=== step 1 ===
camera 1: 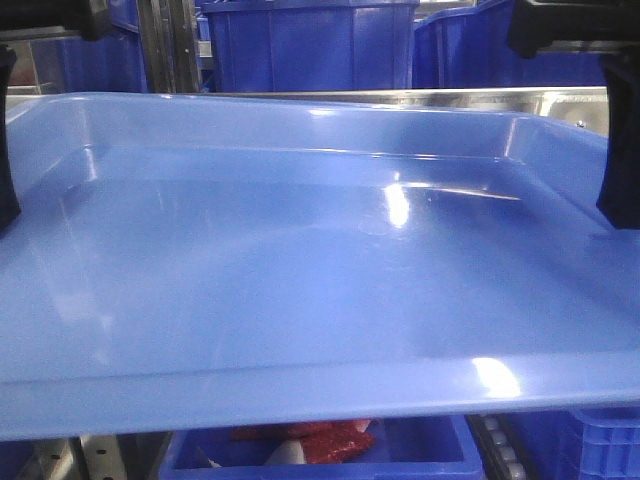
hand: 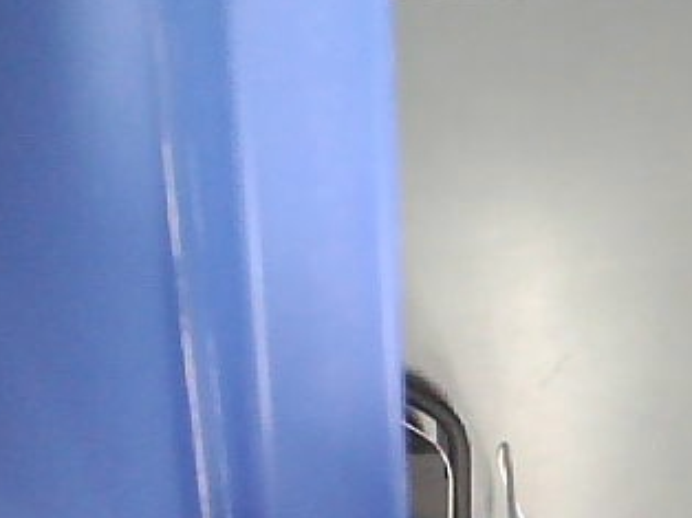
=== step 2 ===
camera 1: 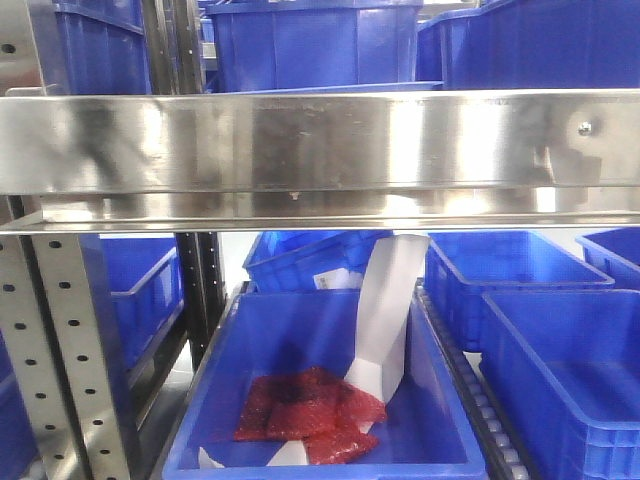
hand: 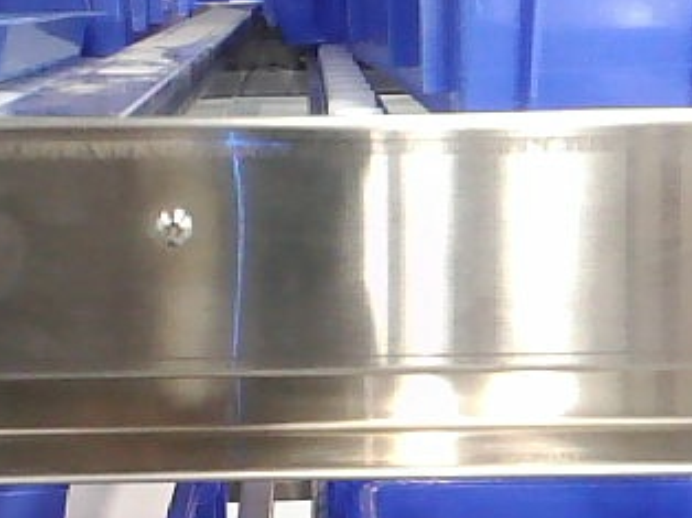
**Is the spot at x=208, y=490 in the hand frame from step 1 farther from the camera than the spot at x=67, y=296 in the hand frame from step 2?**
no

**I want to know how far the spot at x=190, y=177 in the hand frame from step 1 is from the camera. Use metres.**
0.168 metres

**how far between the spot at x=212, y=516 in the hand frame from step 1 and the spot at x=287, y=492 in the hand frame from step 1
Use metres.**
0.087 metres

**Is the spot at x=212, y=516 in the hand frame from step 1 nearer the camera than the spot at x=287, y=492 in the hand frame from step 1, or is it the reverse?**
the spot at x=287, y=492 in the hand frame from step 1

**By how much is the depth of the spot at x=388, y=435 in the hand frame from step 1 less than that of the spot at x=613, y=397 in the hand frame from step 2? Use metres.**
0.189 metres

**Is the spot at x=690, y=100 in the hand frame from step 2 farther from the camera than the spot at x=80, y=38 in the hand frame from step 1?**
yes

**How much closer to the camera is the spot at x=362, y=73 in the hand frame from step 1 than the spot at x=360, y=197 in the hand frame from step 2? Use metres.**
0.179 metres

